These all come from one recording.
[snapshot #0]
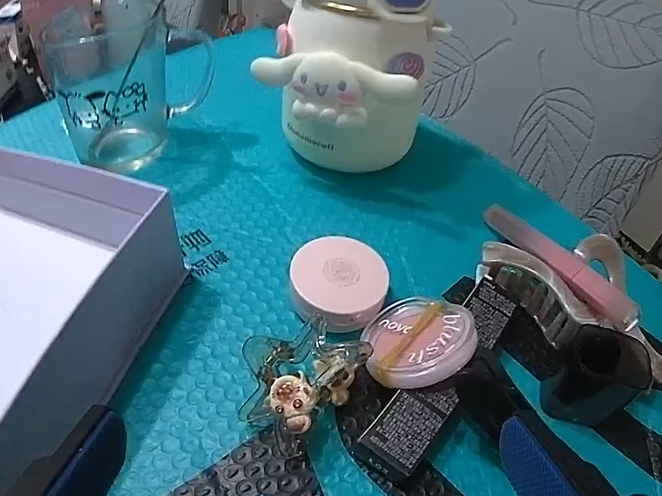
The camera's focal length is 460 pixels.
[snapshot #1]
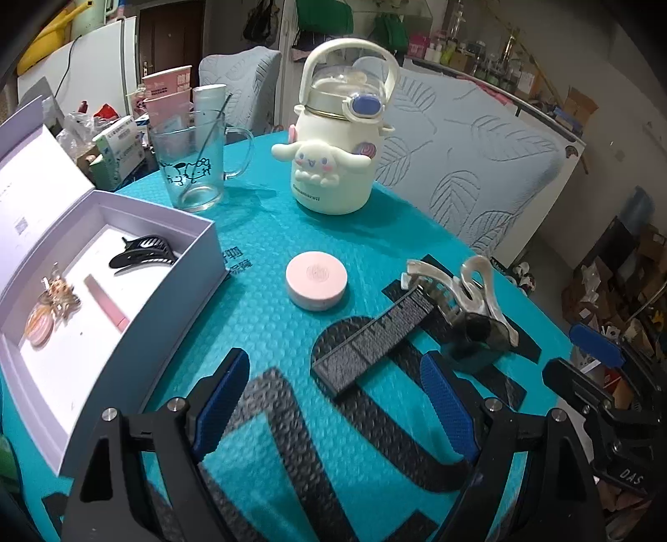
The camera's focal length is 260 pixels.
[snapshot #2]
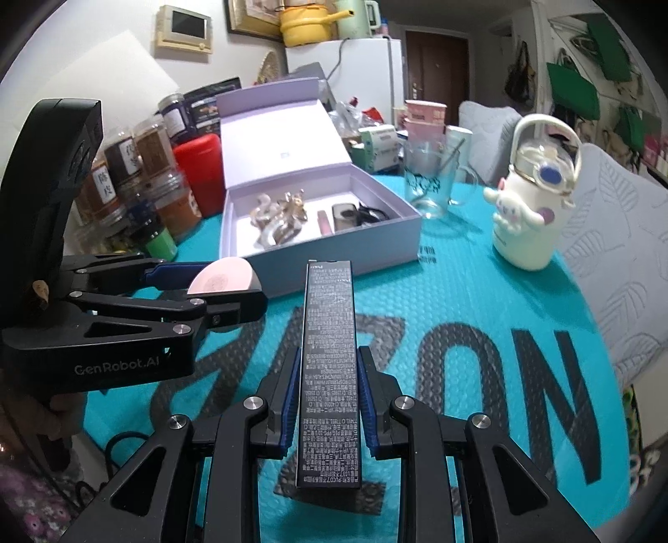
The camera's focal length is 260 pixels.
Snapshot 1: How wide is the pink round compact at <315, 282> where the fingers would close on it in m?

Roughly 0.049 m.

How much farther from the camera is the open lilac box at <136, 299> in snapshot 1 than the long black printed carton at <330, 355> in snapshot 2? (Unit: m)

0.072 m.

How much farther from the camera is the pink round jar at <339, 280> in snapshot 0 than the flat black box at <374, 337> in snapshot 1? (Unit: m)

0.043 m.

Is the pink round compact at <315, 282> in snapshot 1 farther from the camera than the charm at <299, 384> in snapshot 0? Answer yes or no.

Yes.

